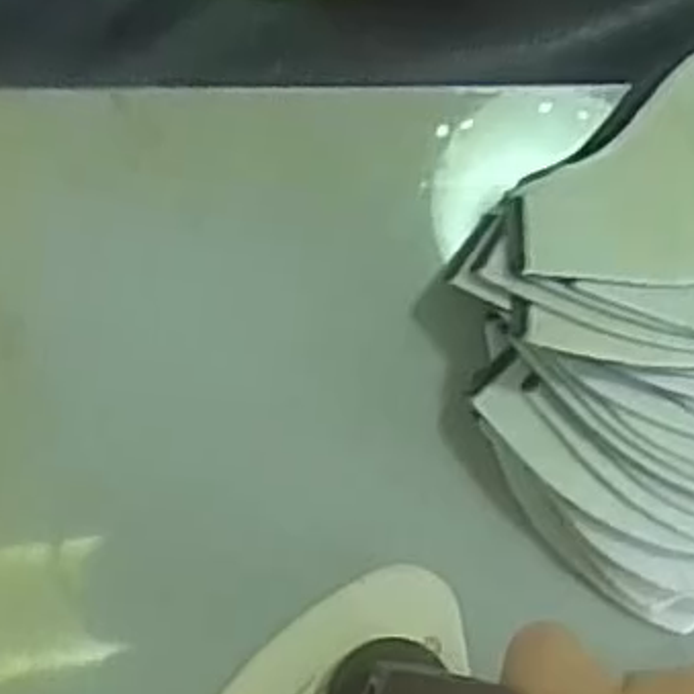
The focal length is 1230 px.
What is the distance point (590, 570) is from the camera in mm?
302

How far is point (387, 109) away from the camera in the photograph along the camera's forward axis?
12.40 inches

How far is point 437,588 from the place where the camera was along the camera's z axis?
298 millimetres

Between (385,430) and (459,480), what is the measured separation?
23 millimetres

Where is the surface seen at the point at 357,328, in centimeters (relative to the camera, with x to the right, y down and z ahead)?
(0.3, -0.4, 30.6)

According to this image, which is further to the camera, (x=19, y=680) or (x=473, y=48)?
(x=473, y=48)

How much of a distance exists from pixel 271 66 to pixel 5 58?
0.07 m

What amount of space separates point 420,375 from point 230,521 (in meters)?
0.06

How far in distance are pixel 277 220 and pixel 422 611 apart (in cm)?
10.3

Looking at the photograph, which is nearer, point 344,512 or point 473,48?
point 344,512

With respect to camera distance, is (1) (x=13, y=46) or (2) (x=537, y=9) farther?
(2) (x=537, y=9)

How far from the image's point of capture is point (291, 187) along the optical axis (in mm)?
308

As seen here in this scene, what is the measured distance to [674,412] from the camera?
0.961ft

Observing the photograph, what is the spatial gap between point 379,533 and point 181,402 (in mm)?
58

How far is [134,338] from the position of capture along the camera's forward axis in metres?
0.30

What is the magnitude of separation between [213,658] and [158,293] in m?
0.09

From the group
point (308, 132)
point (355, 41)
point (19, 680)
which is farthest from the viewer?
point (355, 41)

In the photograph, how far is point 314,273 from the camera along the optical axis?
0.31 m

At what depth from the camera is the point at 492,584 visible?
0.995 ft

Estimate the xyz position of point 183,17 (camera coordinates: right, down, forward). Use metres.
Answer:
(-0.043, -0.087, 0.337)

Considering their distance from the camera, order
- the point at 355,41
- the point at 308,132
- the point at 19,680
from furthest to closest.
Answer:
the point at 355,41 → the point at 308,132 → the point at 19,680

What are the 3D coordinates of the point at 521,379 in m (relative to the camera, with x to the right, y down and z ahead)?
(0.043, 0.008, 0.301)

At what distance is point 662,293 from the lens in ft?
0.95
